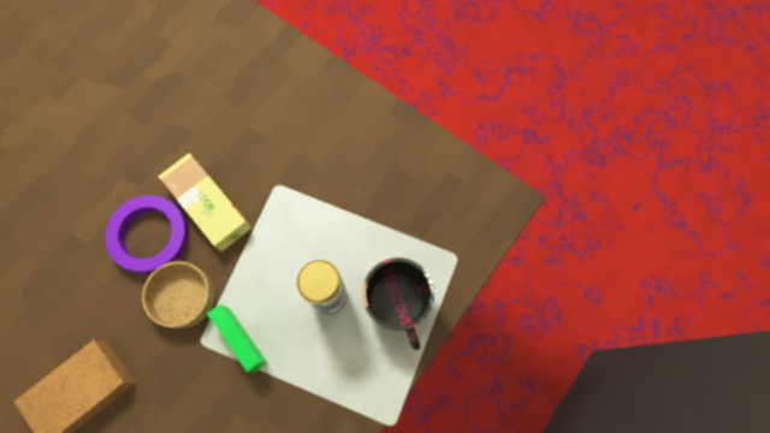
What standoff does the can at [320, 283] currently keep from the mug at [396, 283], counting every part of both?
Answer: 2.3cm
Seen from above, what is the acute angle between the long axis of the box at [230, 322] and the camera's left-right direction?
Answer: 52 deg
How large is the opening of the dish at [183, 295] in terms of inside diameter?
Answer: 8.3cm
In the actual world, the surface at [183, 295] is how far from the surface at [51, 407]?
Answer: 20.8cm
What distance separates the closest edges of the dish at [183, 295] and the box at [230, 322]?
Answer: 1.3cm
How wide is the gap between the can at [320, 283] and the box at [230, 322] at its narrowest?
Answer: 9.3cm
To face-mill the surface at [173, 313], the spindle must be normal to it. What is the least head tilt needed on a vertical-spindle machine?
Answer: 0 deg
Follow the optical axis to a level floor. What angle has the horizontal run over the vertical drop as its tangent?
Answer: 16 deg
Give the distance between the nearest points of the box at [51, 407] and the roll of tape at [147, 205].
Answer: 10.0cm
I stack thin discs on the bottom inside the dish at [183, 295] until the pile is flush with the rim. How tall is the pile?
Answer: 3.0cm
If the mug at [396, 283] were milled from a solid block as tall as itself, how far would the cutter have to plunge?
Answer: 7.3cm
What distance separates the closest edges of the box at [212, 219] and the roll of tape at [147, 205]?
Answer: 0.9cm
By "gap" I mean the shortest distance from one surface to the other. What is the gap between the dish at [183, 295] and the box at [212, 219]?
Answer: 3.7cm
